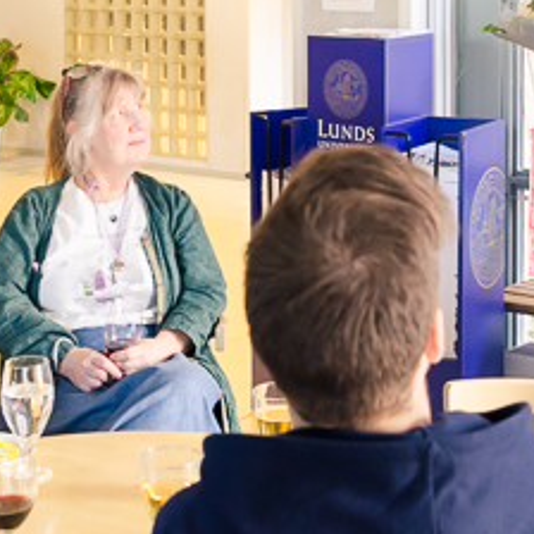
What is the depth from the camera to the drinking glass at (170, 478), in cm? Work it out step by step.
Edges: (152, 446), (152, 519)
Real size parallel to the image plane ~ 9.6 cm
Apparent size = 519 - 446 = 73 px
Focal length ~ 1420 px
Distance = focal length * real size / apparent size = 1420 * 9.6 / 73 = 186.7 cm
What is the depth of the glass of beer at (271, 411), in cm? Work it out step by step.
Edges: (270, 381), (270, 435)
Real size parallel to the image plane ~ 7.7 cm
Apparent size = 435 - 381 = 54 px
Distance = focal length * real size / apparent size = 1420 * 7.7 / 54 = 202.5 cm
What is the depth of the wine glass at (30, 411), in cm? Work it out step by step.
Edges: (39, 354), (39, 482)
Real size parallel to the image plane ~ 19.4 cm
Apparent size = 482 - 354 = 128 px
Distance = focal length * real size / apparent size = 1420 * 19.4 / 128 = 215.2 cm
